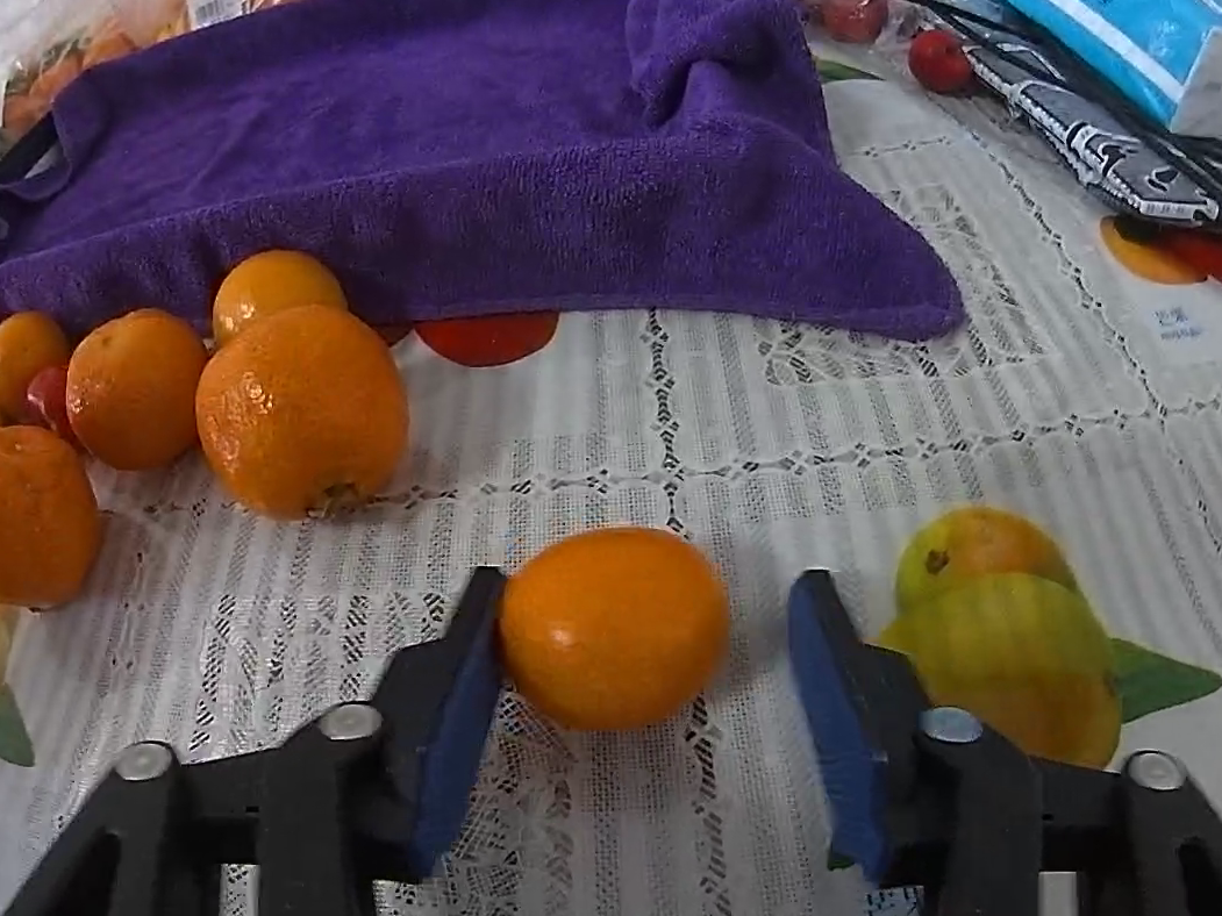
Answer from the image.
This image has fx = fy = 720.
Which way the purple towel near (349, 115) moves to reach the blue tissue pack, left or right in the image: right.
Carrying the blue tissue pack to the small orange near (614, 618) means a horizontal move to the left in the frame.
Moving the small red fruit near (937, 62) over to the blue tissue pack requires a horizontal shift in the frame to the right.
